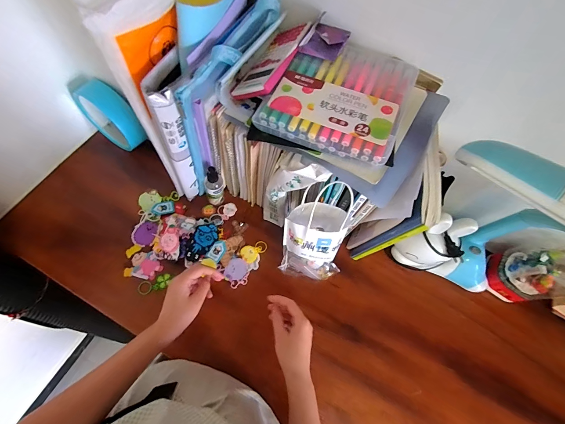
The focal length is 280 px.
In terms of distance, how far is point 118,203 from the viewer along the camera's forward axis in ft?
2.417

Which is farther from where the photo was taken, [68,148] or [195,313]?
[68,148]

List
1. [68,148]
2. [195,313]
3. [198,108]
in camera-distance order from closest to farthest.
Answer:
[198,108]
[195,313]
[68,148]

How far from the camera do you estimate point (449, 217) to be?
48.9 cm

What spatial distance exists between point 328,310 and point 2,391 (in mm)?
1095

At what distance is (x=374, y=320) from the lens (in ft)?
1.888

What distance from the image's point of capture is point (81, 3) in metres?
0.267

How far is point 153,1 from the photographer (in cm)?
30.5

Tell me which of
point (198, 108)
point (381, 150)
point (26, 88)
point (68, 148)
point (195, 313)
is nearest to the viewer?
point (381, 150)

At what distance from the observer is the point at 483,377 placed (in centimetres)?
54.6

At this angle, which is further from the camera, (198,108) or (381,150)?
(198,108)

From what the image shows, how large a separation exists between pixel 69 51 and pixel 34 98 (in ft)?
0.384

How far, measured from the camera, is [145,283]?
0.577 meters

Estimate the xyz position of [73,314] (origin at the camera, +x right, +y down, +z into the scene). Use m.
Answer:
(-0.544, 0.266, 0.735)

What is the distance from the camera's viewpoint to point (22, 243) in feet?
2.060

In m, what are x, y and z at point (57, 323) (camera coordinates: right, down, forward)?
(-0.568, 0.281, 0.713)

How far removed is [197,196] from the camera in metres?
0.651

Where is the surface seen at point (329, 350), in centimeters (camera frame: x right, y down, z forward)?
(9.2, 27.2, 55.5)

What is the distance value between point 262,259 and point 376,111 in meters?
0.381

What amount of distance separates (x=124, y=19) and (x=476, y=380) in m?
0.795

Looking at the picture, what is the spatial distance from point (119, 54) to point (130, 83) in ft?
0.134

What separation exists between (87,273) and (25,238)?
0.483 feet
